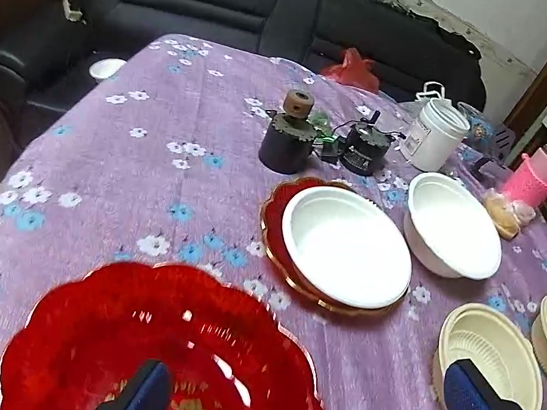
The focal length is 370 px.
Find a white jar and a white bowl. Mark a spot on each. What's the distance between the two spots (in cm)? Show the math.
White jar: at (437, 131), depth ≈ 52.9 cm
White bowl: at (341, 241), depth ≈ 37.8 cm
Difference across the image ≈ 25.0 cm
Depth difference = 52.9 − 37.8 = 15.1 cm
Distance = √(difference across the image² + depth difference²) = √(25.0² + 15.1²) = 29.2 cm
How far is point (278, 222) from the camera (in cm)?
33.6
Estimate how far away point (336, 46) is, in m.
1.294
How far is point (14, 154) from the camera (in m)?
0.938
